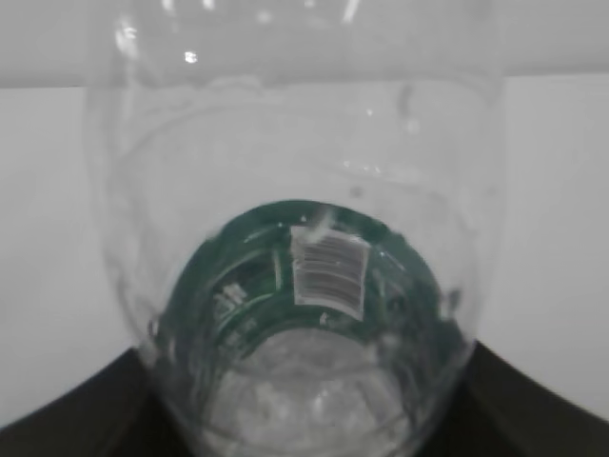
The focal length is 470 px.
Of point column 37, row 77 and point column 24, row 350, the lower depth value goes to point column 24, row 350.
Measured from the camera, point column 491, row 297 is 0.197 m away.
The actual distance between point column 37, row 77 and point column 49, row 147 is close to 0.146 m.
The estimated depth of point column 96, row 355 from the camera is 0.197 m.
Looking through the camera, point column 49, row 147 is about 0.349 m away.
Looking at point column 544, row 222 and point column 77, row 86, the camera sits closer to point column 544, row 222.
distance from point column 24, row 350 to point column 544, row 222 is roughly 0.245 m
